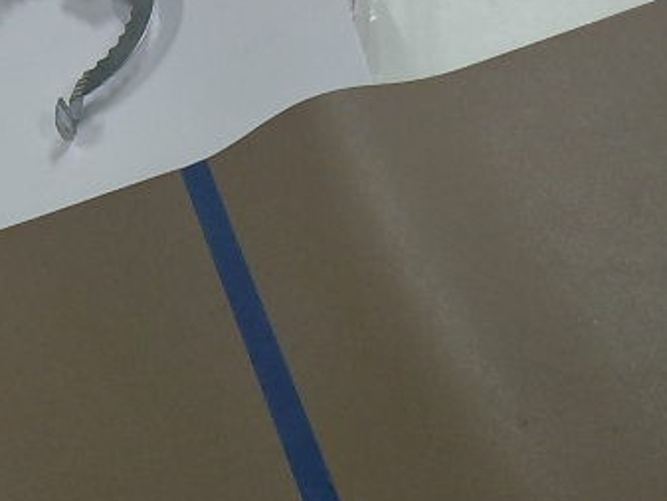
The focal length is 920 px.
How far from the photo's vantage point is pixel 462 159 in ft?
1.069

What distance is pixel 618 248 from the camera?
302 mm

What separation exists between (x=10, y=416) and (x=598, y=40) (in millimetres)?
245

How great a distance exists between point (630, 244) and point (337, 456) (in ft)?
0.380

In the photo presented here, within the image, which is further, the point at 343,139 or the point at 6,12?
the point at 6,12

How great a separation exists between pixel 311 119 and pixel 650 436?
0.513 feet

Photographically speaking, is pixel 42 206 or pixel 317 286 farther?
pixel 42 206

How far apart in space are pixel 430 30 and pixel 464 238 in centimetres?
23.5

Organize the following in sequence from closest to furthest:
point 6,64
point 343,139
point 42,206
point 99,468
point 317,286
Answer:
1. point 99,468
2. point 317,286
3. point 343,139
4. point 42,206
5. point 6,64

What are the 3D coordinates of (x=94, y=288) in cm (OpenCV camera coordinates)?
(-8.1, 1.2, 30.7)

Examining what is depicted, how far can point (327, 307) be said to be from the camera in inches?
11.63

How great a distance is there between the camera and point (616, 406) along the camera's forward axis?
0.890ft

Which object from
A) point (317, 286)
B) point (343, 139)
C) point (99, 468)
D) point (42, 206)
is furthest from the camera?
point (42, 206)

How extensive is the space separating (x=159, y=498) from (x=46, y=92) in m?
0.298

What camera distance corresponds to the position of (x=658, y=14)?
0.357m

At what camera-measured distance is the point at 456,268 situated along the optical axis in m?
0.301

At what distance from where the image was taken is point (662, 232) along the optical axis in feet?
0.998

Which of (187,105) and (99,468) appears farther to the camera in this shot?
(187,105)

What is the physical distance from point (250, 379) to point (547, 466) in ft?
0.299

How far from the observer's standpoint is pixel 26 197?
45.6 centimetres

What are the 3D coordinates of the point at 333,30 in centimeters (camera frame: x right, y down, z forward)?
(-0.1, -11.1, 48.6)

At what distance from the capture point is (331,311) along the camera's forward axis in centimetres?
29.5

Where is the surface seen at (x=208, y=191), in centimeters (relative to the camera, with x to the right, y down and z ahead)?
(-4.4, -2.1, 32.5)
